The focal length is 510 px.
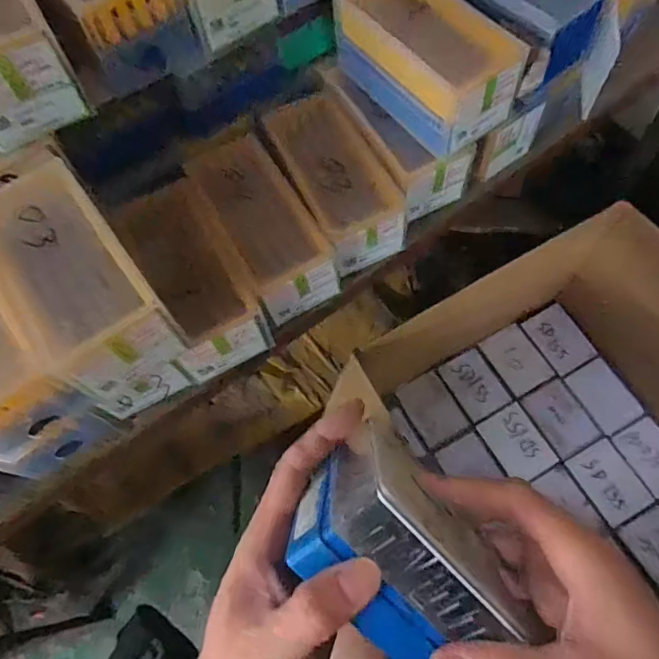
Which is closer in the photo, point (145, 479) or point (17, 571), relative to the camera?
point (17, 571)

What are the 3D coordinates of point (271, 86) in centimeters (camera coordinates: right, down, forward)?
(-4.2, -17.5, 36.8)

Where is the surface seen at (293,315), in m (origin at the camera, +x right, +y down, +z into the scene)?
(-0.025, -0.010, 0.358)

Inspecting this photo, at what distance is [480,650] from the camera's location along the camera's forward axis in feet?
0.728

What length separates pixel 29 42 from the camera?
0.254m

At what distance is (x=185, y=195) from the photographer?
1.139ft

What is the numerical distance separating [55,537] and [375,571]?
50.5cm

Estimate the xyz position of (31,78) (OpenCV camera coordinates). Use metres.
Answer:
(-0.156, -0.131, 0.267)

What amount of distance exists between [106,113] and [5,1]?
7.3 centimetres

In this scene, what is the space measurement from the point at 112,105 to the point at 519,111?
26.9 cm

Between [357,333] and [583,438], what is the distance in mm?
378

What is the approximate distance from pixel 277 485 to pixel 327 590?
0.065 m

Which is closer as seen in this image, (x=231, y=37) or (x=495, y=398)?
(x=231, y=37)

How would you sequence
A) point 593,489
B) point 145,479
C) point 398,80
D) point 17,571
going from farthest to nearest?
point 593,489 → point 145,479 → point 17,571 → point 398,80

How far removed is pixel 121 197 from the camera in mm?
351

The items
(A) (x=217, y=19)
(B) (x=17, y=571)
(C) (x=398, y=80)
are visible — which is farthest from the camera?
(B) (x=17, y=571)

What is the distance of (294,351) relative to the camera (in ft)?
2.190

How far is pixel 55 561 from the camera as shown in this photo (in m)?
0.613

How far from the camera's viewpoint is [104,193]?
34.1 cm

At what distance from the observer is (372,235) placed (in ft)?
1.132

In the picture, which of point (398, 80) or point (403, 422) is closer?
point (398, 80)

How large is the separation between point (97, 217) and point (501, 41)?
25.1cm

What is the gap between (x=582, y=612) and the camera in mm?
227
